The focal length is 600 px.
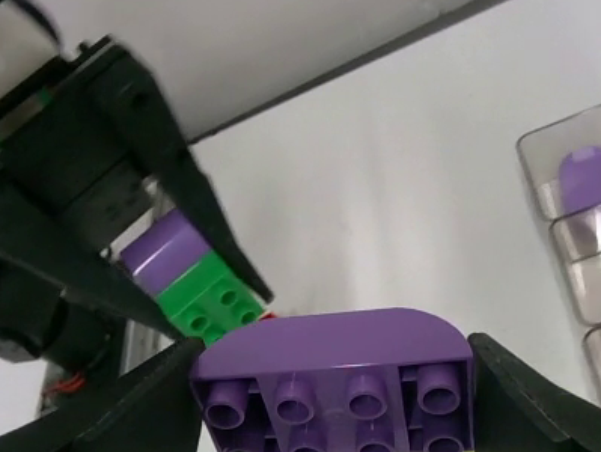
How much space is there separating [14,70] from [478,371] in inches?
7.11

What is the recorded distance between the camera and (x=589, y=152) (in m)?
0.406

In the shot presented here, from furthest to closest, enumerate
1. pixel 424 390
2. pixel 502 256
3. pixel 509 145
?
pixel 509 145, pixel 502 256, pixel 424 390

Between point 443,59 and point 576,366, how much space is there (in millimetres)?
337

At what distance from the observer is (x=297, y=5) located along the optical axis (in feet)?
2.267

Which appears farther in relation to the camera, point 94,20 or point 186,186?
point 94,20

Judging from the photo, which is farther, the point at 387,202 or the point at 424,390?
the point at 387,202

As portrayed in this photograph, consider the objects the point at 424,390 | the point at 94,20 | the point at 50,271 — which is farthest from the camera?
the point at 94,20

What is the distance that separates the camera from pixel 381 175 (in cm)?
54.8

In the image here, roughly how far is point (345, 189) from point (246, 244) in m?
0.114

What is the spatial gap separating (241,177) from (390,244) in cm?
21.6

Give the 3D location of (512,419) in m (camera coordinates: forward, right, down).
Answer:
(0.098, 0.037, 0.033)

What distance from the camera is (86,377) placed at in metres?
0.606

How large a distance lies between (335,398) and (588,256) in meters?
0.335

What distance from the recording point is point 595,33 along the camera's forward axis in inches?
19.81

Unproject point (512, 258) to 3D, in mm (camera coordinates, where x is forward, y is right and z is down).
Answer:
(435, 160, 24)

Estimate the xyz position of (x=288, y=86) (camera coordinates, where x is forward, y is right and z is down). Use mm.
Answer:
(784, -14, -178)

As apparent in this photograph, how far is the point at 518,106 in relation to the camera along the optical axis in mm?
507

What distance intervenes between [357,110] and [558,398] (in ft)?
1.765

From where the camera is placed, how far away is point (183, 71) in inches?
29.72

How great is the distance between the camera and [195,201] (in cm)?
25.6

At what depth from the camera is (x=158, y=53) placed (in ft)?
2.398

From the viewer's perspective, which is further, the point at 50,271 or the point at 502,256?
the point at 502,256
